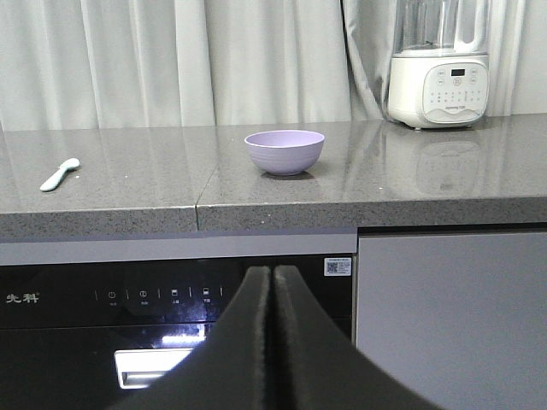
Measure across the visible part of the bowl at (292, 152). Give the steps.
Real size ≈ 11.4 cm
Endpoints: (249, 152), (320, 152)
Size in pixels = 320 - 249 = 71 px
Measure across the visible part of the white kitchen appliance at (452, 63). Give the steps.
Real size ≈ 21.0 cm
Endpoints: (392, 63), (487, 64)
Size in pixels = √((487 - 392)² + (64 - 63)²) = 95 px
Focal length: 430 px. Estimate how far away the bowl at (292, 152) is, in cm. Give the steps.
Depth = focal length · real size / size in pixels = 430 · 11.4 / 71 = 69.0 cm
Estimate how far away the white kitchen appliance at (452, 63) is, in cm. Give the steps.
Depth = focal length · real size / size in pixels = 430 · 21.0 / 95 = 95.1 cm
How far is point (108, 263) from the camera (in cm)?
63.4
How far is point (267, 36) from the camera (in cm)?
113.0
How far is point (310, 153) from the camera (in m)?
0.669
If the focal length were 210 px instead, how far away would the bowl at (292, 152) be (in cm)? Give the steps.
Depth = focal length · real size / size in pixels = 210 · 11.4 / 71 = 33.7 cm
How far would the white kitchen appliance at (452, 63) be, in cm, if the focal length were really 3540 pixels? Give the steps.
Depth = focal length · real size / size in pixels = 3540 · 21.0 / 95 = 782.5 cm
